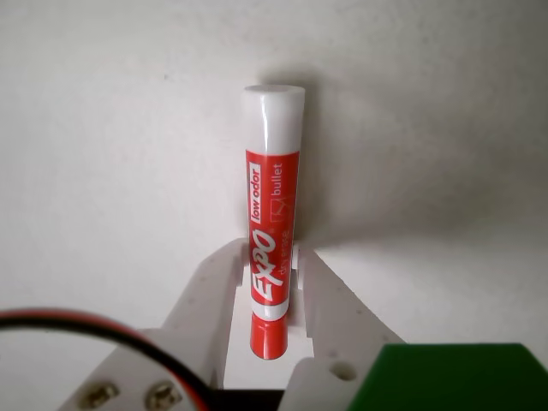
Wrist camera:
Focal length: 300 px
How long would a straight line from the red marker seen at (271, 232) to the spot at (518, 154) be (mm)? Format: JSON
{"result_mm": 96}

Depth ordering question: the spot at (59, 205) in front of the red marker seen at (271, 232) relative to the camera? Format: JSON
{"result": false}

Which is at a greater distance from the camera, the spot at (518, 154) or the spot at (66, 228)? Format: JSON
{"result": "spot at (66, 228)"}

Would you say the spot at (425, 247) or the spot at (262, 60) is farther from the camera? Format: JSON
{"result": "spot at (425, 247)"}

